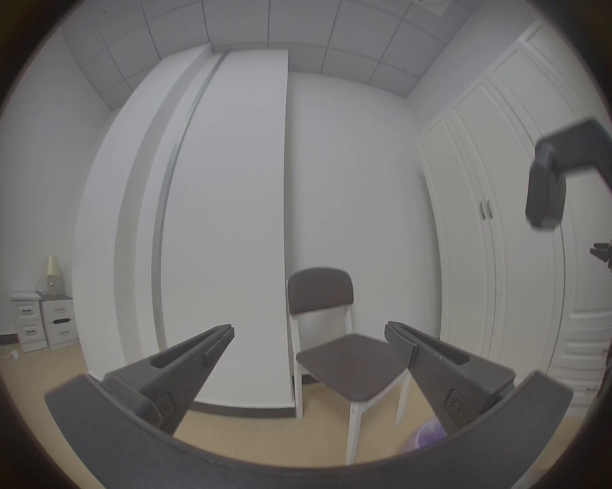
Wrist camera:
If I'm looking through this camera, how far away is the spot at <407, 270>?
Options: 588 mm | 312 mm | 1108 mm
1108 mm
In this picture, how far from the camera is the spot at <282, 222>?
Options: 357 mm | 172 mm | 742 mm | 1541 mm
742 mm
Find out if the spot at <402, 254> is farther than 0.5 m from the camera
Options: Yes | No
Yes
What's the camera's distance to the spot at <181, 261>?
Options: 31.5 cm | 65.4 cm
65.4 cm
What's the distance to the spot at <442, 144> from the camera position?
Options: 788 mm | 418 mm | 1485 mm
788 mm
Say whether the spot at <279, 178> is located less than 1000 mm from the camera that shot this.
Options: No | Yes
Yes
